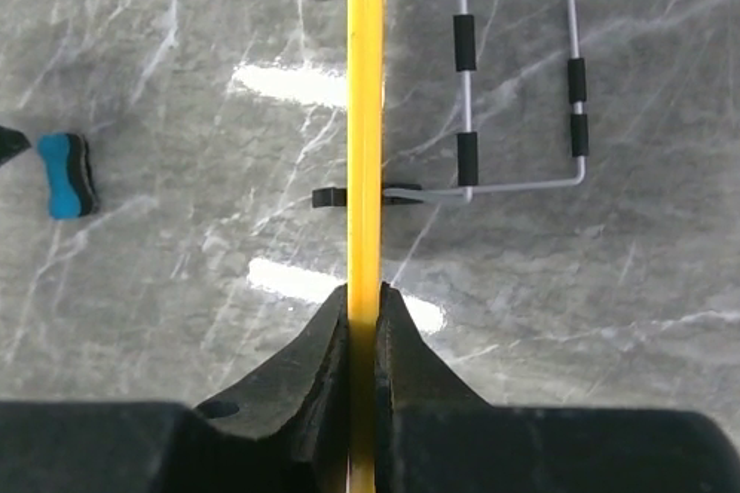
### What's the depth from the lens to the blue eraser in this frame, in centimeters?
47.5cm

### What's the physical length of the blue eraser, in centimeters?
6.9cm

